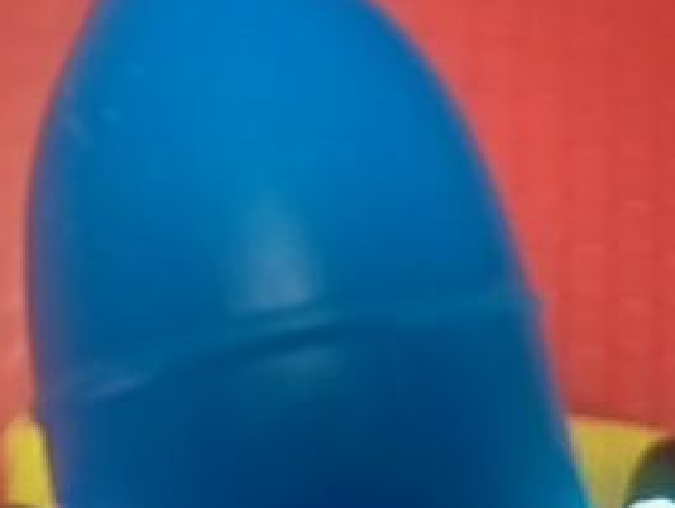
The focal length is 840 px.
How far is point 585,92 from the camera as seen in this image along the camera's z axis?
0.137m

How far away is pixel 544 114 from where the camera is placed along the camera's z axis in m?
0.135

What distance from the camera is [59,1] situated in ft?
0.414

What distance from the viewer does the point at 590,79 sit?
0.449 feet

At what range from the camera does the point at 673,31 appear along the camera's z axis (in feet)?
0.461

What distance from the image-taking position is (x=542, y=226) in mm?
132

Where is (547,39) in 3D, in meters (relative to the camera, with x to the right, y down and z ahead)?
(0.034, -0.035, 0.137)

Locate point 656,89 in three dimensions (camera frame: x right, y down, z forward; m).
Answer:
(0.053, -0.028, 0.138)

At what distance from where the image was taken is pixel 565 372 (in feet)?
0.424

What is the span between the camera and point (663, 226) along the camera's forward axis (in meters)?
0.135

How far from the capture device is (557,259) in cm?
13.2
